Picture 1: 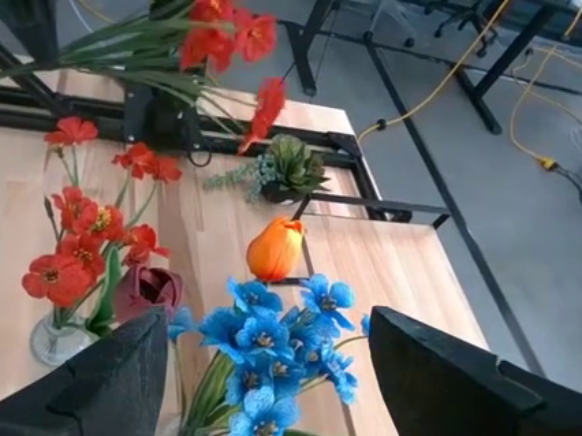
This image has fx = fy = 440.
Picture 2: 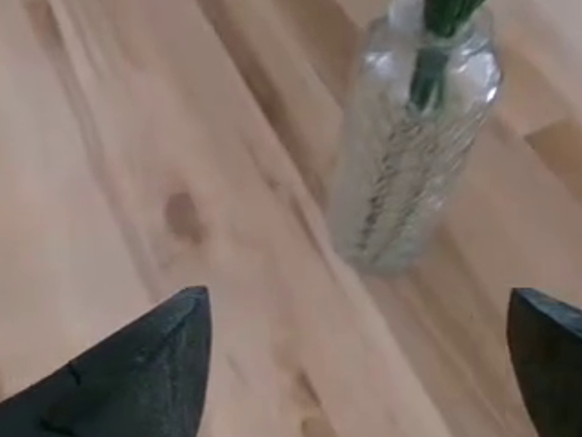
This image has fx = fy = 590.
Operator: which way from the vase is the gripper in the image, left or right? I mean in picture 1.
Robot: Right.
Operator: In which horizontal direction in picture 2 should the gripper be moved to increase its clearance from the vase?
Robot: Left.
